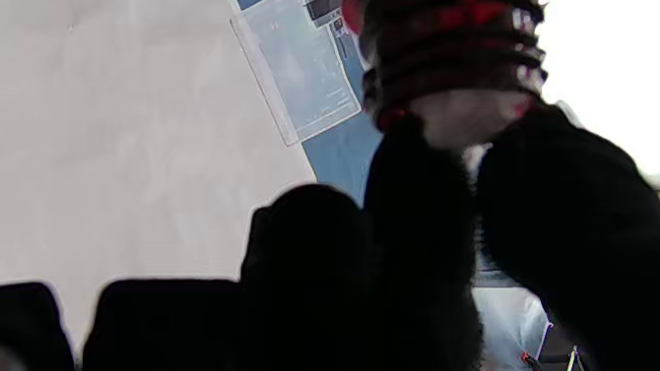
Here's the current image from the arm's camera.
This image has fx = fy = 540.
From the camera's point of view, is the point at (659, 134) or the point at (98, 187) farther away?
point at (659, 134)
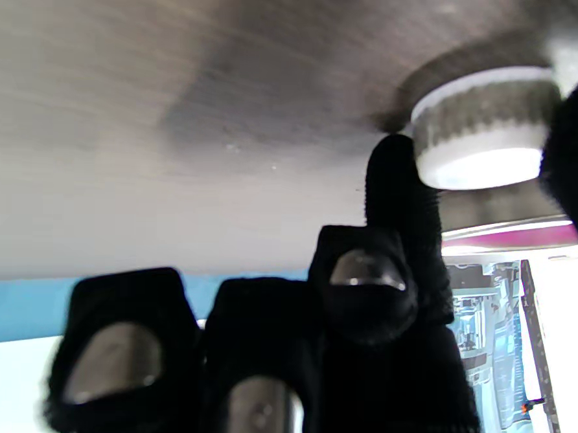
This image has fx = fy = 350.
From the camera's point of view, is the white ribbed cap at pixel (480, 135) or the point at (449, 35) farther away?
white ribbed cap at pixel (480, 135)
